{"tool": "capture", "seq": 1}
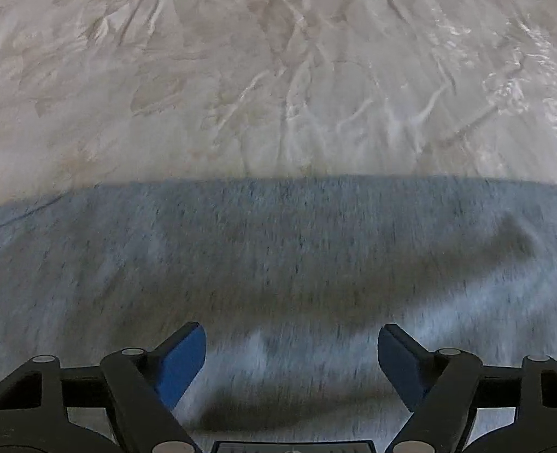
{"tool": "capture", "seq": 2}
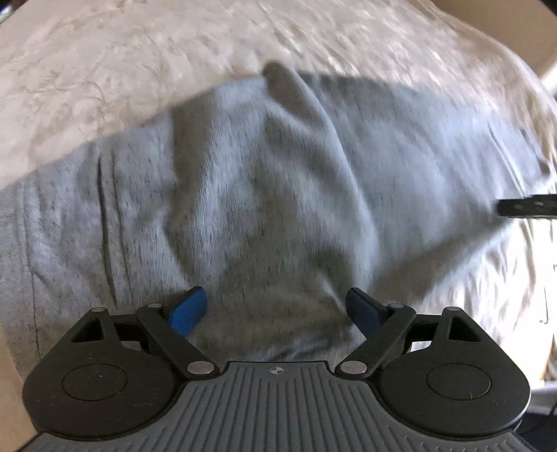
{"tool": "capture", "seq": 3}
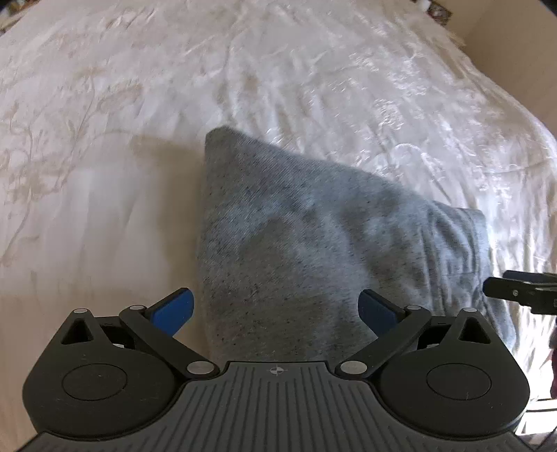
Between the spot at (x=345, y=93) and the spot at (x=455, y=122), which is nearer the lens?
the spot at (x=345, y=93)
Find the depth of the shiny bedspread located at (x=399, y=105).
about 11.8 inches
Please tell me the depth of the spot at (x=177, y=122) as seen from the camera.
about 7.9 inches
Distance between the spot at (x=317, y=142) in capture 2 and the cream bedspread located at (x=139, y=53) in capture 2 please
about 9.1 inches
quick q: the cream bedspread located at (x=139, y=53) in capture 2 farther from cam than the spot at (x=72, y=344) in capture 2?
yep
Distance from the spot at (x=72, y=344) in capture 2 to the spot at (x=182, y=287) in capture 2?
about 3.5 inches
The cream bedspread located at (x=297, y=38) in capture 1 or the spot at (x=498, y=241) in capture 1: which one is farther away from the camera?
the cream bedspread located at (x=297, y=38) in capture 1
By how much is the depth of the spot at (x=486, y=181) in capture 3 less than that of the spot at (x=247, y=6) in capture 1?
3.2 inches
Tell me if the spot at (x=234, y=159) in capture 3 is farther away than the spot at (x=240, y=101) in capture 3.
nope
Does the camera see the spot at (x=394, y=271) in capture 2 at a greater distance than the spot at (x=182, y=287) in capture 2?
yep
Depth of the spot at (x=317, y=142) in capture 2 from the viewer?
about 7.5 inches
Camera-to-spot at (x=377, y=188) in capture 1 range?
about 11.3 inches
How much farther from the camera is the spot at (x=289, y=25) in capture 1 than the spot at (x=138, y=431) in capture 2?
13.1 inches
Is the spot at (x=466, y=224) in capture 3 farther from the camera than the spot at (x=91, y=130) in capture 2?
yep
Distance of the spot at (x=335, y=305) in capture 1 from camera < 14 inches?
yep
